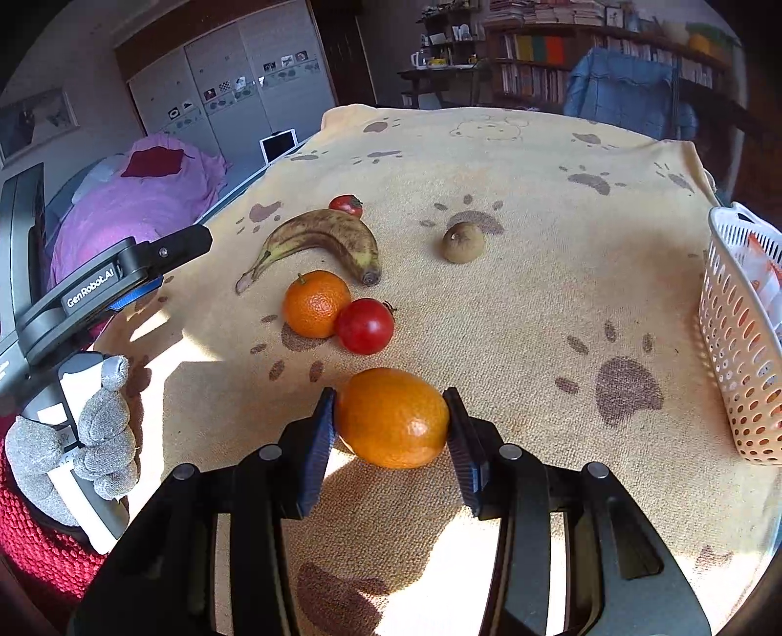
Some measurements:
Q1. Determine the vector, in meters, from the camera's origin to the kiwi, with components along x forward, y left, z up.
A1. (0.179, -0.047, 0.049)

